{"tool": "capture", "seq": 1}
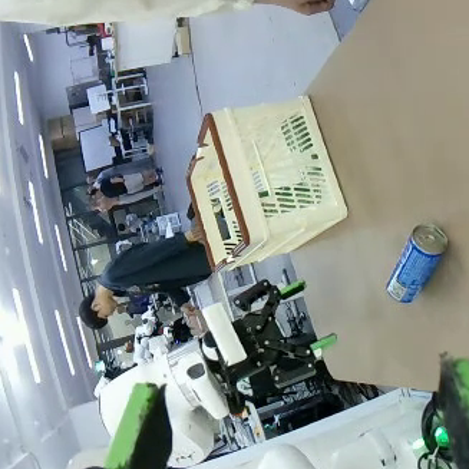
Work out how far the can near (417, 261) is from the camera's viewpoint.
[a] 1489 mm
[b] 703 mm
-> b
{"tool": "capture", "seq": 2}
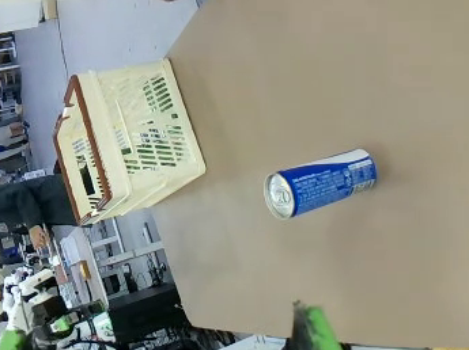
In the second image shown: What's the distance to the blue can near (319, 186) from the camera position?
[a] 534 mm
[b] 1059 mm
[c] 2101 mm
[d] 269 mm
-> a
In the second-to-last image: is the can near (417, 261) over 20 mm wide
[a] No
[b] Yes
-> b
